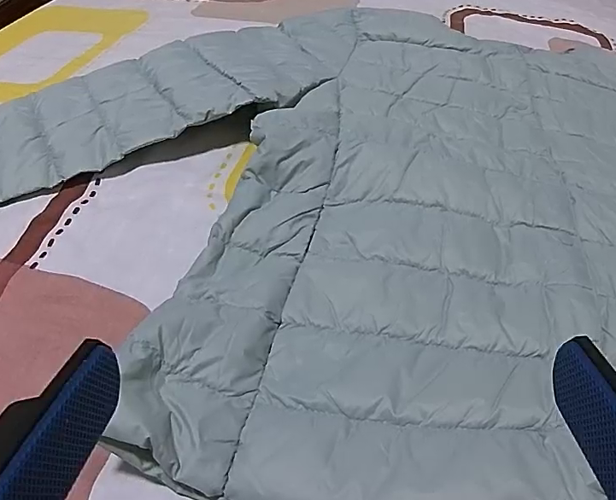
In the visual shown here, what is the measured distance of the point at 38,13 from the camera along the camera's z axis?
0.598 metres

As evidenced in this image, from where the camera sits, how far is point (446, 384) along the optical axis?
245 millimetres

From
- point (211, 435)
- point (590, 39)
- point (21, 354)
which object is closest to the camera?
point (211, 435)

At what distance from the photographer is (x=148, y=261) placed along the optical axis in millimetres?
312

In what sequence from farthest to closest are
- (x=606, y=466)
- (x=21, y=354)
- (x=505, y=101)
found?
1. (x=505, y=101)
2. (x=21, y=354)
3. (x=606, y=466)

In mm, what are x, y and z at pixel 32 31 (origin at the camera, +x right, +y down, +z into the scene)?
(-351, -264, 555)

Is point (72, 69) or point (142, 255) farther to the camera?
point (72, 69)

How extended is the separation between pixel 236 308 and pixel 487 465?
0.146m

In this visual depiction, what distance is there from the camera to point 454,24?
60.8 cm

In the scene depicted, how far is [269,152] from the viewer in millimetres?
342

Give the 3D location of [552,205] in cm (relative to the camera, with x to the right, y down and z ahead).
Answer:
(16.9, -2.9, 33.9)

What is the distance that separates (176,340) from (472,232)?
0.614 feet

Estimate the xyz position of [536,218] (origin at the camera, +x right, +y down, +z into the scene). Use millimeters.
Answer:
(152, -19, 328)

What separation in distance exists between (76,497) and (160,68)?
35.9 centimetres

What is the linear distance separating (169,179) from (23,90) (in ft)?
0.727

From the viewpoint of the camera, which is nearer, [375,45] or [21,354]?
[21,354]

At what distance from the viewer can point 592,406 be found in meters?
0.090

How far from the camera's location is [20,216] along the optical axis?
1.089 ft

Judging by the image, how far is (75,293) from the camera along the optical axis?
292mm

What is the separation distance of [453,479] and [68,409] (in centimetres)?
18.1

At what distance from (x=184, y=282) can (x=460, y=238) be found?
0.540ft

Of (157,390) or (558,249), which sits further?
(558,249)

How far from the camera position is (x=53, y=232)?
324mm
